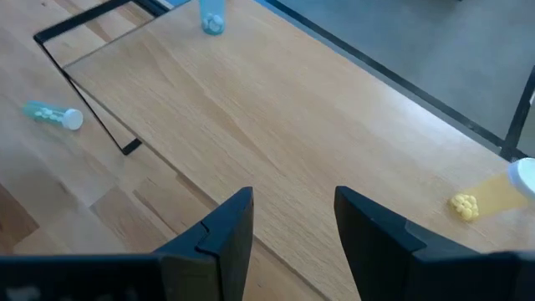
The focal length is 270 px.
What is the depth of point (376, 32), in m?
1.947
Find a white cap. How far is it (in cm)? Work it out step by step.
Pixel: (521, 170)
Endpoints: (521, 159), (521, 192)
Span in pixels = 192 − 159 = 33 px
Real span ≈ 2.1 cm
Depth = focal length × real span ÷ span in pixels = 270 × 2.1 ÷ 33 = 17.2 cm
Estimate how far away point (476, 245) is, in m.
0.200
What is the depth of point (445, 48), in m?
1.974
